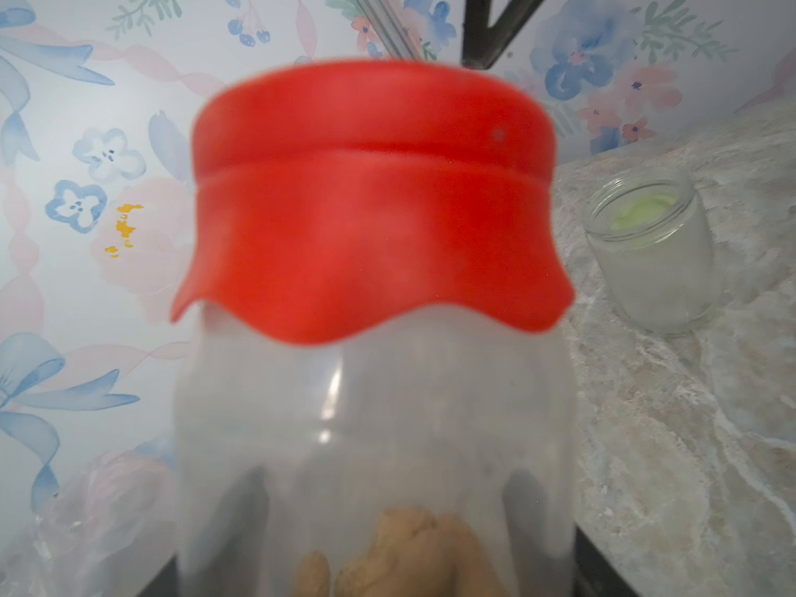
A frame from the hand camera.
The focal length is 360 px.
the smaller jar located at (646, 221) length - 15 centimeters
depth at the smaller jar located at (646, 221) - 28 centimeters
